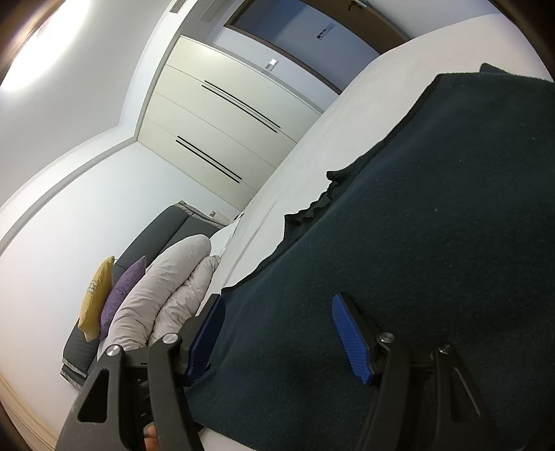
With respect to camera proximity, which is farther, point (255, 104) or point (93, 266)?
point (255, 104)

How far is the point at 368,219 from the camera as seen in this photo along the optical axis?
0.149 metres

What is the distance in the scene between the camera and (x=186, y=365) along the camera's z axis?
6.3 cm

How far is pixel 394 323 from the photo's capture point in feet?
0.289

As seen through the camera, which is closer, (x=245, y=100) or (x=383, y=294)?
(x=383, y=294)

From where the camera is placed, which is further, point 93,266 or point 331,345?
point 93,266

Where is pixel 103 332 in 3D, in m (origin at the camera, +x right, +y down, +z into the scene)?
(-0.776, 0.412, 0.652)

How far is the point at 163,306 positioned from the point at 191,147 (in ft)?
7.013

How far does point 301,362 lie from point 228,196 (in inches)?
108.75

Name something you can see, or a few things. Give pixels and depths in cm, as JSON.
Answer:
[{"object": "dark green cloth", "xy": [416, 215], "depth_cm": 10.9}]

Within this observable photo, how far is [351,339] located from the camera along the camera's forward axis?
8.3 centimetres

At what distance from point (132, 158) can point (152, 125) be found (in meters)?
0.500

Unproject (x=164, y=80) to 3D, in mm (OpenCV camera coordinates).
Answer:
(-1315, -1865, 1710)

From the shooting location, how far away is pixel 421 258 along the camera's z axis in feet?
0.303

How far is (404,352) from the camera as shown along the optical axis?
2.43 inches

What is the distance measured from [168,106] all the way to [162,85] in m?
0.300

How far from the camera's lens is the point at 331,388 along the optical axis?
0.295 feet

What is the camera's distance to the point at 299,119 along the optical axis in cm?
193.9
